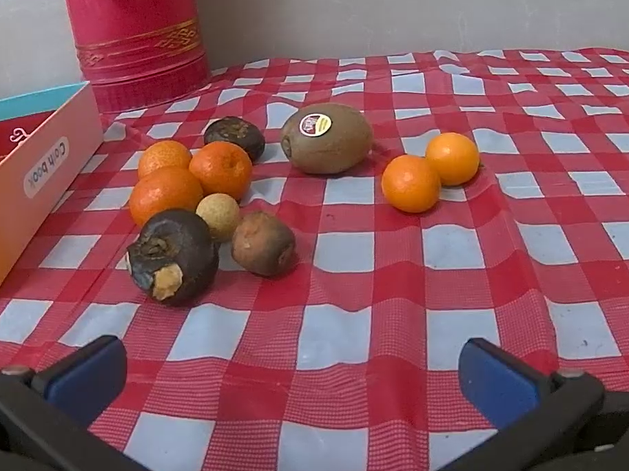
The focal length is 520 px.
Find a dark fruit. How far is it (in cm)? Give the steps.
Location: (173, 255)
Edges: (142, 290), (206, 226)
Size in pixels = √((206 - 142)² + (290 - 226)²) = 91 px
True size ≈ 4.3 cm
Depth = focal length · true size / size in pixels = 520 · 4.3 / 91 = 24.6 cm
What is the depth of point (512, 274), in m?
0.217
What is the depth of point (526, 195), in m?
0.279
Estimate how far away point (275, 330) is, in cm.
21.3
